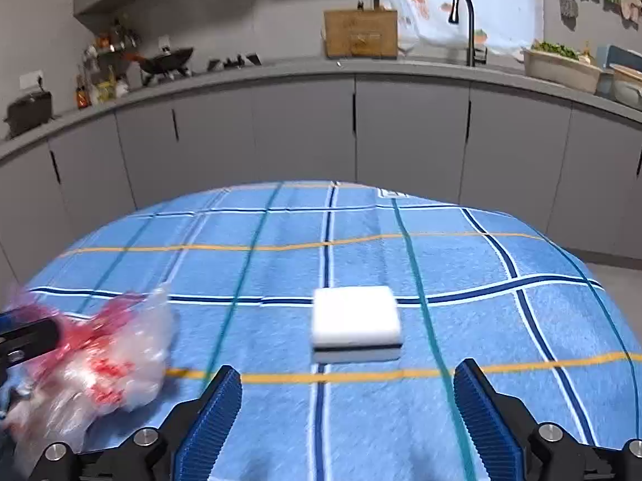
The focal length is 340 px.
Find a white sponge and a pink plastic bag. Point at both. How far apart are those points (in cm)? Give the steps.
White sponge: at (355, 323), depth: about 21.4 cm
Pink plastic bag: at (109, 358), depth: about 16.2 cm
Offset across the image: about 14.6 cm
Depth offset = 21.4 - 16.2 = 5.2 cm
Straight-line distance = sqrt(offset across the image^2 + depth offset^2) = sqrt(14.6^2 + 5.2^2) = 15.5 cm
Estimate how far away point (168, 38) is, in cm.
153.5
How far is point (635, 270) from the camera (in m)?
1.31
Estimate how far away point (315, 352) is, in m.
0.21
